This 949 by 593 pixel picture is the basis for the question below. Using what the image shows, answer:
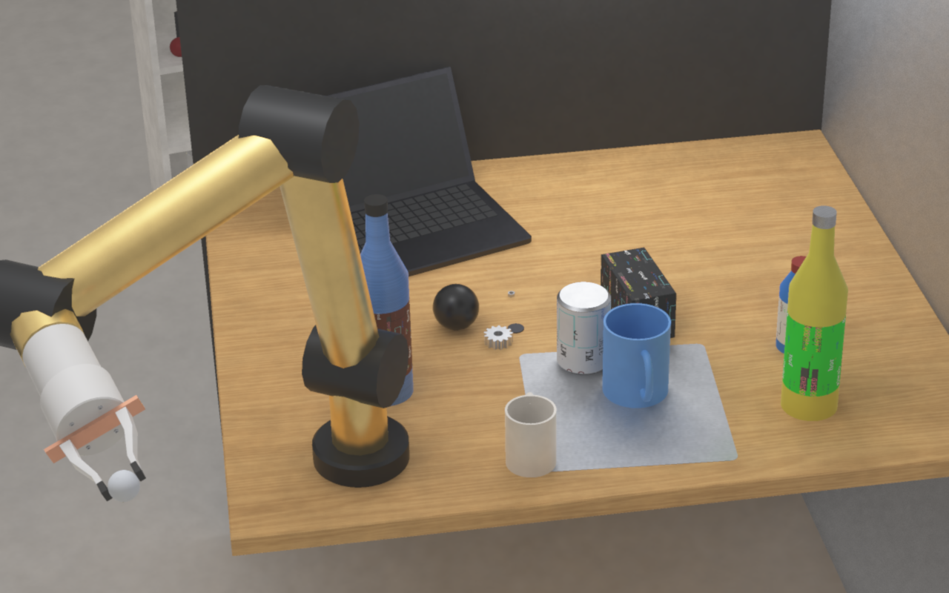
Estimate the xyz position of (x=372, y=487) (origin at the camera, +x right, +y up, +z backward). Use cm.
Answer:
(-13.1, -24.5, -266.5)

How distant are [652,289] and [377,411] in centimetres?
48.5

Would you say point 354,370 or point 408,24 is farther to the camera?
point 408,24

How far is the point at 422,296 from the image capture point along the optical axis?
119.97 inches

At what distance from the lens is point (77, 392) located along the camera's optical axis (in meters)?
2.18

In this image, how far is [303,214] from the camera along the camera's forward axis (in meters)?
2.39

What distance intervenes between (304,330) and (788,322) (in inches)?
27.73

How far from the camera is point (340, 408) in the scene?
103.66 inches

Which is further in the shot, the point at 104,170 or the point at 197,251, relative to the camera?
the point at 104,170

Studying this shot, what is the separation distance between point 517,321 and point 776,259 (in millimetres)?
422

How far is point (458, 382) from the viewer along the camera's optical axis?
2861mm

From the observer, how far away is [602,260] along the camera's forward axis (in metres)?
2.99

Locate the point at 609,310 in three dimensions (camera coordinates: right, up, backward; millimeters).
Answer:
(184, -20, -2833)

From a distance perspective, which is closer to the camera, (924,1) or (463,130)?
(924,1)

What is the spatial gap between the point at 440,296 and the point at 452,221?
0.950ft

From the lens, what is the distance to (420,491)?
265.7 cm

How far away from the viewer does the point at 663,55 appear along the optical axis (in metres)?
3.34
